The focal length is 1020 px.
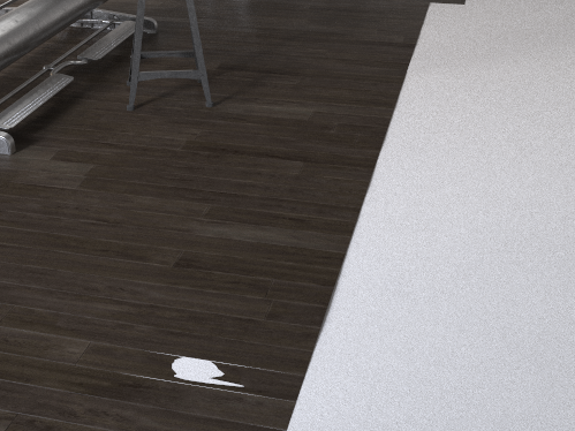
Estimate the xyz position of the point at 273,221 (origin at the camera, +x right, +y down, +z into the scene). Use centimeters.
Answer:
(-5, 2, 335)

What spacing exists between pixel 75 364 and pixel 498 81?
2.75 m

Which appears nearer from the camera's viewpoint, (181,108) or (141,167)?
(141,167)

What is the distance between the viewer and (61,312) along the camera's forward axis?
281 cm

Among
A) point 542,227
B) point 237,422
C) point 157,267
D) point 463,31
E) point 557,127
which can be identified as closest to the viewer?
point 237,422

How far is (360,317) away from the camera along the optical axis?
2.84 metres

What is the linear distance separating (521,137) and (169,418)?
2.17 meters

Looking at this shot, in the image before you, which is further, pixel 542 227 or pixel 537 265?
pixel 542 227

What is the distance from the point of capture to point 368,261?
313cm

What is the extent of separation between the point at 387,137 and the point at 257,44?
4.49ft

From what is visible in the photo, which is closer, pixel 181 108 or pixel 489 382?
pixel 489 382

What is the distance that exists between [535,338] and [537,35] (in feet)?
9.70

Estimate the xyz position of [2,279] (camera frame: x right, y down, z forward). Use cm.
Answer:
(-83, 19, 296)

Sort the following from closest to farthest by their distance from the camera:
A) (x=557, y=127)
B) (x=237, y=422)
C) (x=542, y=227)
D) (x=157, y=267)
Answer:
1. (x=237, y=422)
2. (x=157, y=267)
3. (x=542, y=227)
4. (x=557, y=127)

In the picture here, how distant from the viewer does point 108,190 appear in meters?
3.53

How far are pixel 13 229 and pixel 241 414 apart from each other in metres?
1.19

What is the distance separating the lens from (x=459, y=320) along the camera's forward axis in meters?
2.84

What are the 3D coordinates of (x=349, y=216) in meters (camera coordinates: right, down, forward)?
(0.20, 0.00, 3.40)

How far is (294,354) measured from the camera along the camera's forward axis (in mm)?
2672

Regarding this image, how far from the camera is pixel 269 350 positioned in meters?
2.68

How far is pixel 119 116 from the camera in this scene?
419 centimetres

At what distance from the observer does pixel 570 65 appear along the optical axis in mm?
4920

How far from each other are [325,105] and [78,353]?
2026 mm
